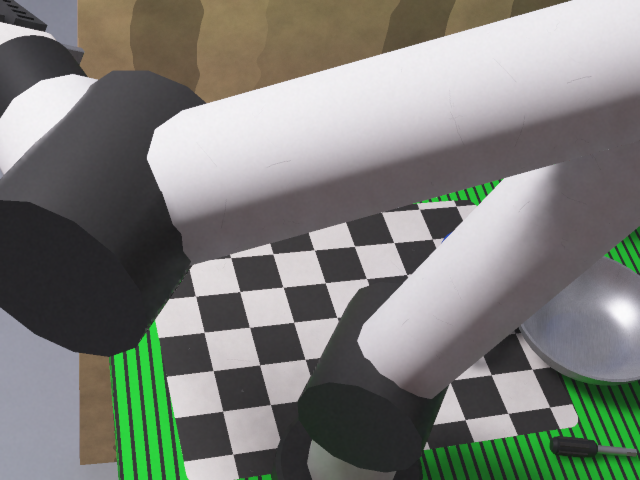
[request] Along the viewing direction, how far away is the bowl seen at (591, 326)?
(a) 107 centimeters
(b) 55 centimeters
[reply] a
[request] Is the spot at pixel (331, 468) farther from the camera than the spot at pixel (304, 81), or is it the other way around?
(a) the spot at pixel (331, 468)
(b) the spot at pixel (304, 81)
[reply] a
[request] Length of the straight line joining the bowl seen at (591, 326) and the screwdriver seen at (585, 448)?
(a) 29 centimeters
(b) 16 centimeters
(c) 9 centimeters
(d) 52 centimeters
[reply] b
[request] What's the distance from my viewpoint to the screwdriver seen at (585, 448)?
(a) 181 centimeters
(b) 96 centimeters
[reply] b
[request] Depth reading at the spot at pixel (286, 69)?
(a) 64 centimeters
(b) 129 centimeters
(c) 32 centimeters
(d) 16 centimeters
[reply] b
